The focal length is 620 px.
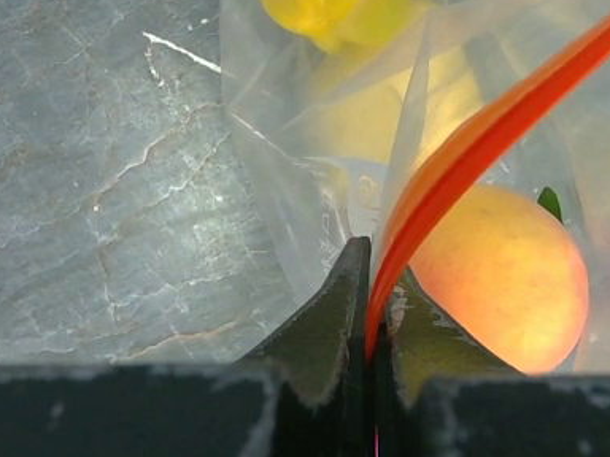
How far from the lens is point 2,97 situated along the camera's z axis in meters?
0.293

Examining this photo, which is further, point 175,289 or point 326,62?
point 175,289

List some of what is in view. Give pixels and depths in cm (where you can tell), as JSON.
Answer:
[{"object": "bag", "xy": [275, 72], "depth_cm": 29.1}, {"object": "zipper", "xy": [531, 111]}]

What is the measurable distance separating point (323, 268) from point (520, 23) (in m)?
0.157

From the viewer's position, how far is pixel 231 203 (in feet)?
1.019

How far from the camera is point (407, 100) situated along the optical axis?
0.294 meters

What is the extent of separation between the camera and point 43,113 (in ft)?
0.970

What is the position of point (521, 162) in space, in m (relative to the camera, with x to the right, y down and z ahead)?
(0.111, -0.033, 0.305)

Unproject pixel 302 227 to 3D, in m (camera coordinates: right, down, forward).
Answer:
(-0.001, -0.001, 0.316)

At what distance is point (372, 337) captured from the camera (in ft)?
0.299

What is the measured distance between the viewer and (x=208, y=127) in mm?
298

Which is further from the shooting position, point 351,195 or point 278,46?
point 351,195

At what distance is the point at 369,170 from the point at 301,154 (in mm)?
34

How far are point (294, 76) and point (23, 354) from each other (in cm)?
19.5

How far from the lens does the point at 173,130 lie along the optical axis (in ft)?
0.980

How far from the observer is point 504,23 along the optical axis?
11.15 inches

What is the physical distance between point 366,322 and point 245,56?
0.218 meters
